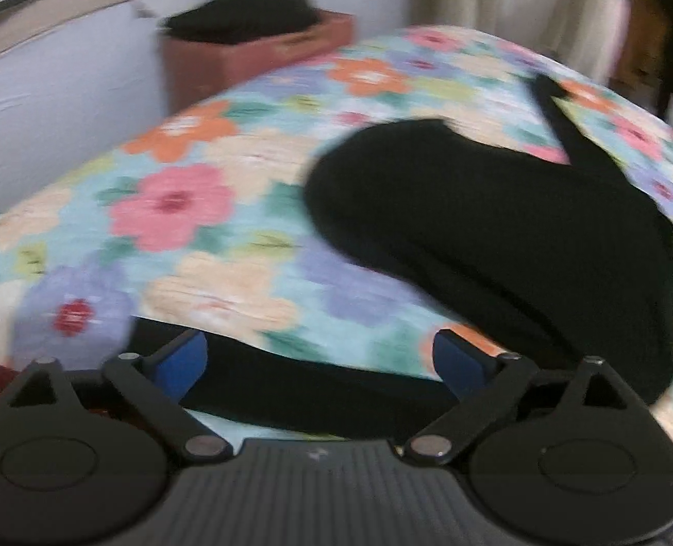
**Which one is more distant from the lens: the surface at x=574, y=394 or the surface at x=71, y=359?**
the surface at x=71, y=359

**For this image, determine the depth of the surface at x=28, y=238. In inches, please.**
roughly 14.7 inches

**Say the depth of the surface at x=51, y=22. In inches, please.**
roughly 20.2 inches

